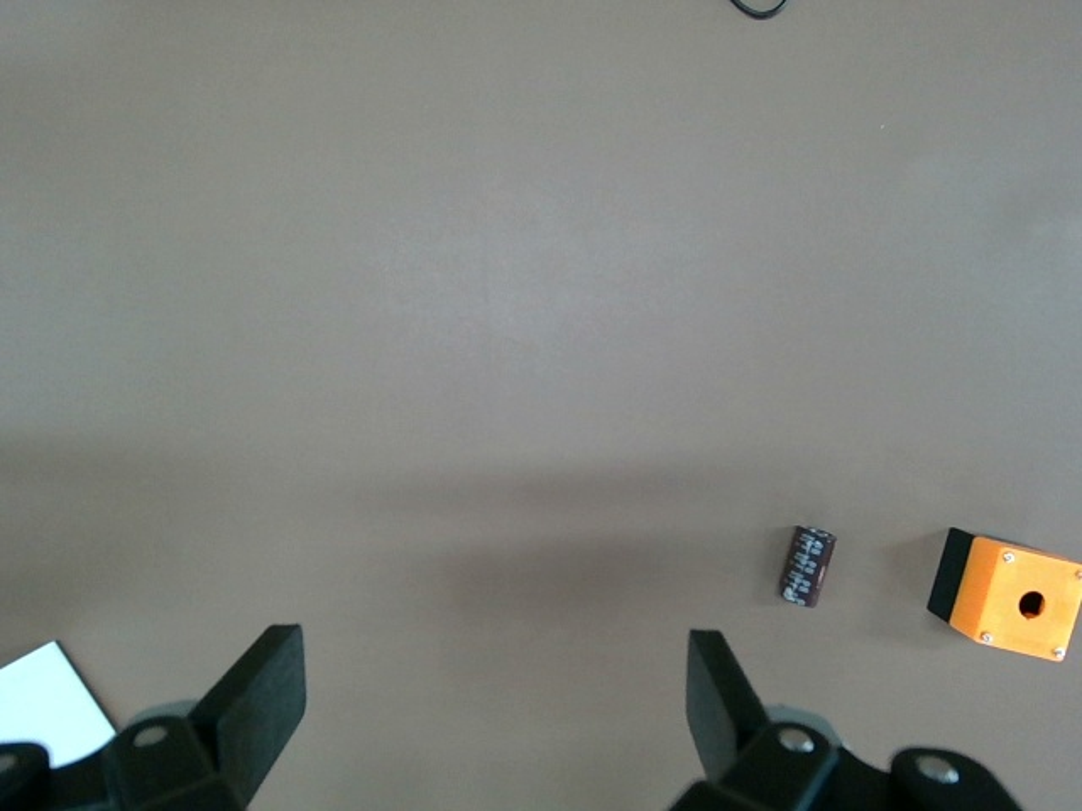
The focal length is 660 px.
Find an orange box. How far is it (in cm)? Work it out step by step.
Position in the image: (1011, 595)
Opposite edges: (992, 646), (1022, 544)
Size in pixels = sqrt((1022 - 992)**2 + (646 - 544)**2) = 106 px
Real size ~ 8.2 cm
Depth = focal length * real size / size in pixels = 660 * 8.2 / 106 = 51.1 cm
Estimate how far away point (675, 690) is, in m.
0.565
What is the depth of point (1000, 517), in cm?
55.5
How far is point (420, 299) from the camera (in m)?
0.537
